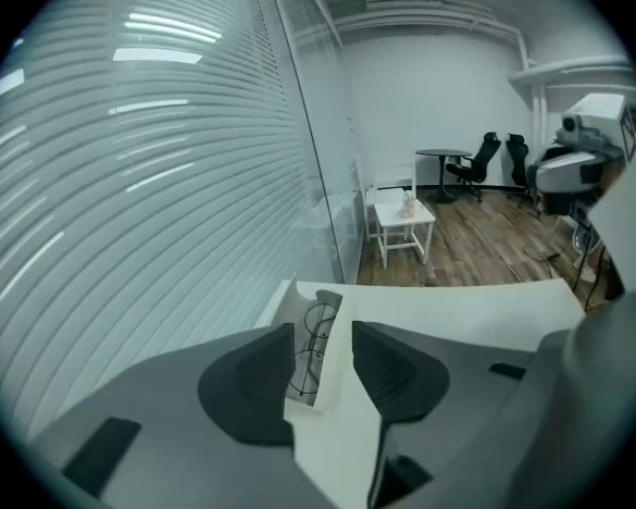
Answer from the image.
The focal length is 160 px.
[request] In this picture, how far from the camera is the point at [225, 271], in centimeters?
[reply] Approx. 26.5 centimeters
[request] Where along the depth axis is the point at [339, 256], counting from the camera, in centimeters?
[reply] Approx. 81.1 centimeters
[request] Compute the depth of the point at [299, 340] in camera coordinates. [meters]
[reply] Approx. 0.235 meters
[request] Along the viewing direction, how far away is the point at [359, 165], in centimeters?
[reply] Approx. 122.1 centimeters
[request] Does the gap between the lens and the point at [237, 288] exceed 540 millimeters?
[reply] No
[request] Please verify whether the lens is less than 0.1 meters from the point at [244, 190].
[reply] No
